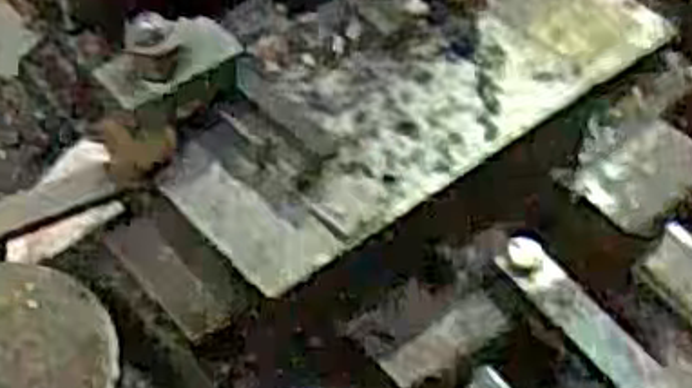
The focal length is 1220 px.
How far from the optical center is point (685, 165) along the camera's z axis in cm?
55.7

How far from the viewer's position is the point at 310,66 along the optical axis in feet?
1.724

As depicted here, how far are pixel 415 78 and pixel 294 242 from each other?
0.337 feet

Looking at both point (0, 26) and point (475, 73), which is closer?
point (475, 73)

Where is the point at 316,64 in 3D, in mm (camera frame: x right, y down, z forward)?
(-13, -56, 526)

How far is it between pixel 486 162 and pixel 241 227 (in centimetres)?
10.6

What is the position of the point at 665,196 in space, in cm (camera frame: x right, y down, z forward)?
(14.4, 0.1, 55.7)

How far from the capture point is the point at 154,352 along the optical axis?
0.505m

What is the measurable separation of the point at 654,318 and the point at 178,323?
0.213 metres

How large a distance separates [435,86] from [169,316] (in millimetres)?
148

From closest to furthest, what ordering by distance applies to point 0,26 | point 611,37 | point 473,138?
point 473,138 → point 611,37 → point 0,26

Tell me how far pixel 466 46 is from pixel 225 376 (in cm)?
17.8

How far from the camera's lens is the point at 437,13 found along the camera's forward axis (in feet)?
1.762

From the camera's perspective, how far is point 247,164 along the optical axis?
486 mm

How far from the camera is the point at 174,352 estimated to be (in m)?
0.503

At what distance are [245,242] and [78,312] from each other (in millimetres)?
71

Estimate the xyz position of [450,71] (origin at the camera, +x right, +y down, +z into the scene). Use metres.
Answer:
(0.045, -0.053, 0.527)

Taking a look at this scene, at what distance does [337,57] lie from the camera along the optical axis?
526 millimetres

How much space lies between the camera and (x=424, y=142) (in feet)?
1.645

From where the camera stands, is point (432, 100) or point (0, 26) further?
point (0, 26)

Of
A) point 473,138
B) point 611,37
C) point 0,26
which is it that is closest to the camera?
point 473,138

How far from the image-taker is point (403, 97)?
52.1cm
